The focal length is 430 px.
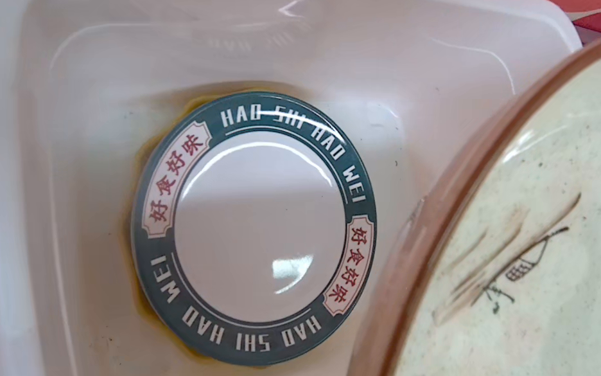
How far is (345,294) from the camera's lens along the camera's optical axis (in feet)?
1.05

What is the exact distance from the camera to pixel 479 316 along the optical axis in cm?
11.6

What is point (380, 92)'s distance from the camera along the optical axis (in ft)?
1.22

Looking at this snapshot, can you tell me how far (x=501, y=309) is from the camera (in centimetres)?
12.0

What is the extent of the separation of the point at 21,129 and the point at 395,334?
5.79 inches

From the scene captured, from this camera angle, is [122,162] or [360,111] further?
[360,111]

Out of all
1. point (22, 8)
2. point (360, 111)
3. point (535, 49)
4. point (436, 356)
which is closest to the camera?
point (436, 356)

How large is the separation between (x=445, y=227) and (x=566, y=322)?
0.10 metres

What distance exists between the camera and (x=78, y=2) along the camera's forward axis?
0.19 metres

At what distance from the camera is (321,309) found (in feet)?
1.03

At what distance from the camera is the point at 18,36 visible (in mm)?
158

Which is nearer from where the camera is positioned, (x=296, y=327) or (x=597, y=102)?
(x=597, y=102)

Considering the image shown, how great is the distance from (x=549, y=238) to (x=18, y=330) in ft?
0.55

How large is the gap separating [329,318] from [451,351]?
0.21 metres

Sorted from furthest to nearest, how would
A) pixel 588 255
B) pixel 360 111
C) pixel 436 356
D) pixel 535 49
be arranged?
pixel 360 111 → pixel 535 49 → pixel 588 255 → pixel 436 356

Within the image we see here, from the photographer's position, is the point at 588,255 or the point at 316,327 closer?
the point at 588,255

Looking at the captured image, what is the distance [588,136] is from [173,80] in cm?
24.7

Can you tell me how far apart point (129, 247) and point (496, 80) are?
0.29m

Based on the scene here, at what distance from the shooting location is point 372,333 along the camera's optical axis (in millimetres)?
80

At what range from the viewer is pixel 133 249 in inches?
10.82

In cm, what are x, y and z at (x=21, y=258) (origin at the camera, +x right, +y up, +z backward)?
(-8.7, -2.1, -14.8)

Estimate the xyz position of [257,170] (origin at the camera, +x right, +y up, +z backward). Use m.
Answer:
(-0.029, 0.011, -0.314)

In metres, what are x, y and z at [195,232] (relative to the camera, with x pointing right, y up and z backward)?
(-0.068, -0.028, -0.298)
